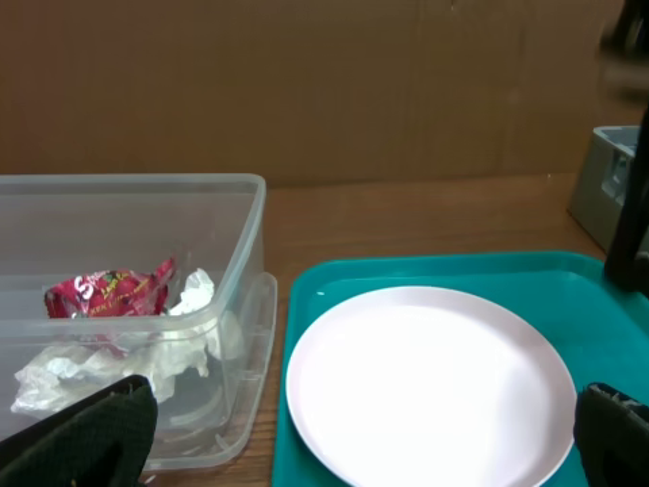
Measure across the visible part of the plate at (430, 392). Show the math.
Real size: about 18.9 cm
Opposite edges: (285, 386), (573, 386)
Size in pixels = 573 - 285 = 288 px
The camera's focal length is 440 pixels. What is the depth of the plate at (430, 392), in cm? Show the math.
Depth = focal length * real size / size in pixels = 440 * 18.9 / 288 = 28.9 cm
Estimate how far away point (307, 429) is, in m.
0.257
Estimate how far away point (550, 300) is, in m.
0.392
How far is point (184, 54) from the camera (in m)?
0.508
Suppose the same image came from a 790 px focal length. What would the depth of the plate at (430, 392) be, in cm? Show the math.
Depth = focal length * real size / size in pixels = 790 * 18.9 / 288 = 51.8 cm
